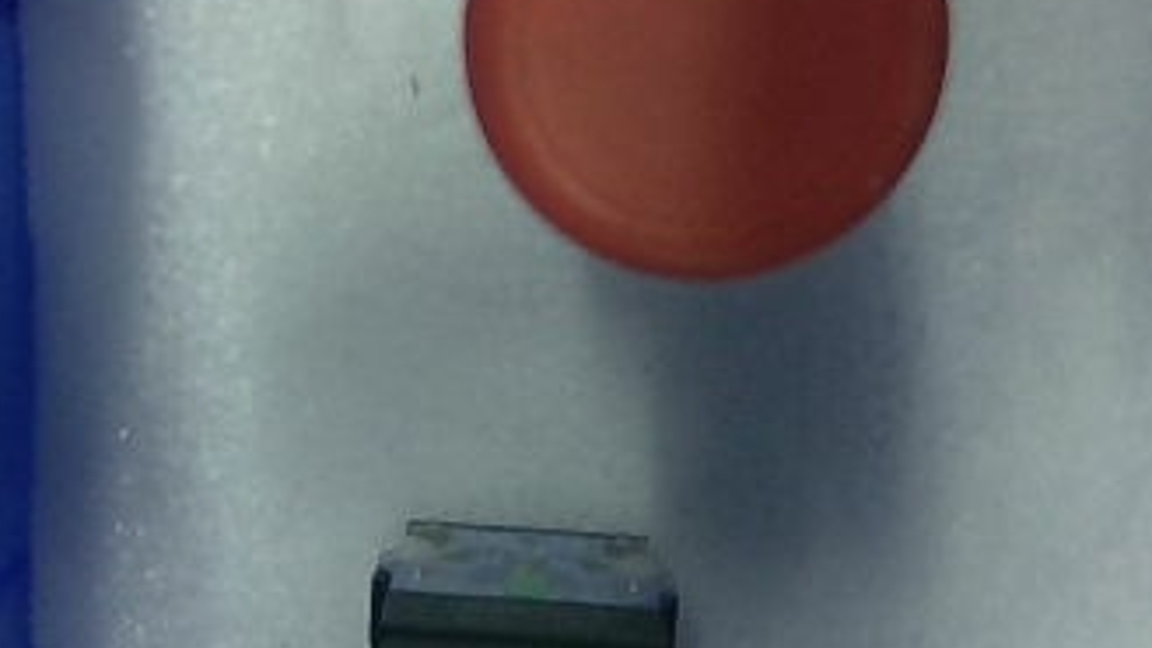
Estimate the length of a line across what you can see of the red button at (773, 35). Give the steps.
True size: about 3.7 cm
Opposite edges: (467, 35), (947, 35)
Apparent size = 947 - 467 = 480 px
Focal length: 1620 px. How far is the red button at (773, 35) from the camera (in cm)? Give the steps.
Distance from the camera = focal length * true size / apparent size = 1620 * 3.7 / 480 = 12.5 cm
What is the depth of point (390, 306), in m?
0.195
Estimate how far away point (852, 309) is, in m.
0.198
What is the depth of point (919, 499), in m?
0.202
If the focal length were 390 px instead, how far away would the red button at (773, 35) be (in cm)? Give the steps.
Distance from the camera = focal length * true size / apparent size = 390 * 3.7 / 480 = 3.0 cm
